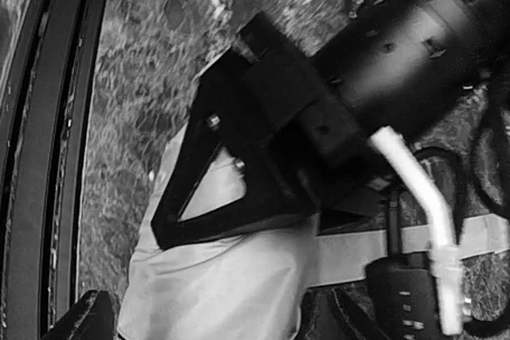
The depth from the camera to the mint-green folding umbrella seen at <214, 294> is 0.13 m.
